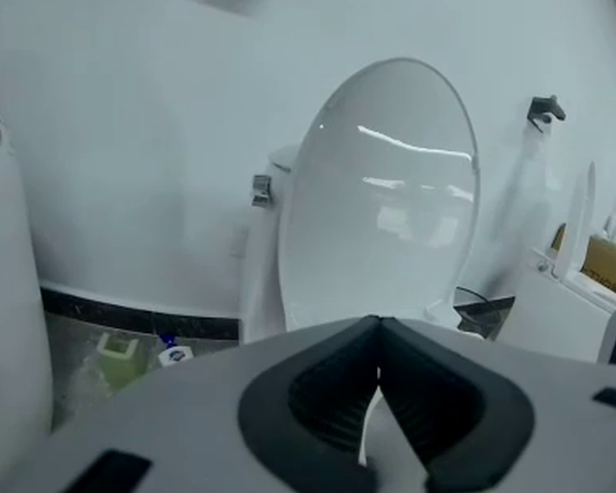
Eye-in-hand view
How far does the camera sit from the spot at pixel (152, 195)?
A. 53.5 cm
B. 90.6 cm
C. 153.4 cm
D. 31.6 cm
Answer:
A
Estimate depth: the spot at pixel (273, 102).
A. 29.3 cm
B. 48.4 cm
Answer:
B
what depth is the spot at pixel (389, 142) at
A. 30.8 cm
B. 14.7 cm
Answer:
A
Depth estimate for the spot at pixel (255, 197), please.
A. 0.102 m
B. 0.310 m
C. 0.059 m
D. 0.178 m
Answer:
B
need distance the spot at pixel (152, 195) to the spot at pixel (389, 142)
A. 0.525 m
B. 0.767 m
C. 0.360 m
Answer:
A
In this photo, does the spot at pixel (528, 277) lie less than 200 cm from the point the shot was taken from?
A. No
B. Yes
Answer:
B
